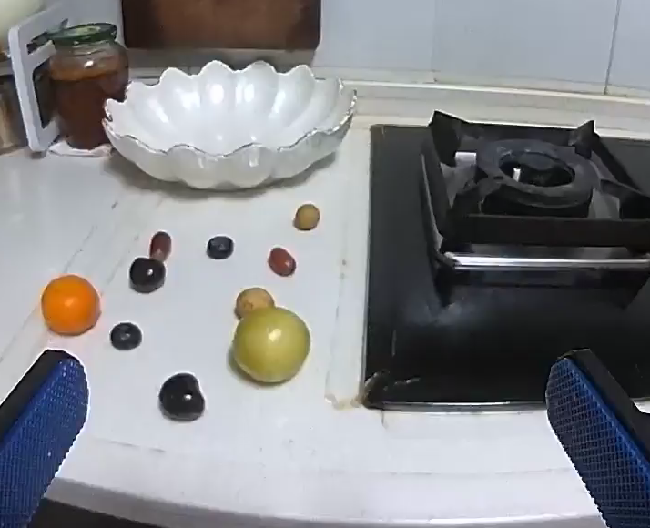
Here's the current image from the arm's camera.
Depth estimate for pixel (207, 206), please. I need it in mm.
Approx. 542 mm.
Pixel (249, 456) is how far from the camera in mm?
Approx. 312 mm.
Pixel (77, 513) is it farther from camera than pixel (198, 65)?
No.
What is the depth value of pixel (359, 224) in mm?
Approx. 515 mm.
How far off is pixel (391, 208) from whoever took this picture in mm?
Approx. 533 mm.
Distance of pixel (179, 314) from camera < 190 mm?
No.
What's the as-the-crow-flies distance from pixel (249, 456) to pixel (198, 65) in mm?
Approx. 581 mm.
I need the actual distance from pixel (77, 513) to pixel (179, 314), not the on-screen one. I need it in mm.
Approx. 167 mm.
